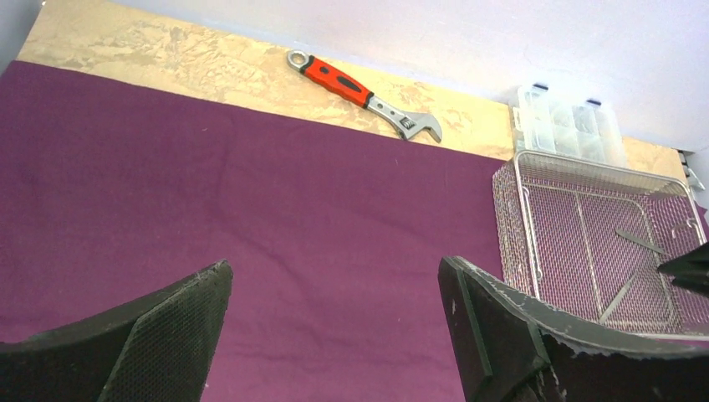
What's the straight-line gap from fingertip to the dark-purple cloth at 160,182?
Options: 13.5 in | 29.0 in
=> 13.5 in
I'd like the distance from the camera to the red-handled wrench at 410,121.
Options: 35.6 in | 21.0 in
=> 21.0 in
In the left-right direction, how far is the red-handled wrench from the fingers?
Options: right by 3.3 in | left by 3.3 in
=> right by 3.3 in
